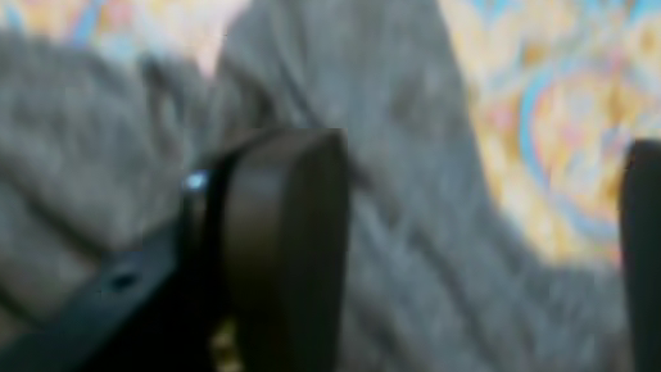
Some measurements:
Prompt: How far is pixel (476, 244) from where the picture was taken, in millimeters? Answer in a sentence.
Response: From the lens, pixel (476, 244) is about 236 millimeters away.

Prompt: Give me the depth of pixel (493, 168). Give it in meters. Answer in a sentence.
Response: From the lens, pixel (493, 168) is about 0.260 meters away.

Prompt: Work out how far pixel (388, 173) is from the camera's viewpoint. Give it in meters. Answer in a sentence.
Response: Along the camera's viewing axis, pixel (388, 173) is 0.251 meters out.

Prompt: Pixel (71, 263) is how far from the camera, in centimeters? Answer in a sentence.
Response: In camera coordinates, pixel (71, 263) has a depth of 21.0 centimeters.

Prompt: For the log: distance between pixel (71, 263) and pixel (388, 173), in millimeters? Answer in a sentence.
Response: Pixel (388, 173) lies at a distance from pixel (71, 263) of about 103 millimeters.

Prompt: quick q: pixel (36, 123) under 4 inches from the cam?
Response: Nope.

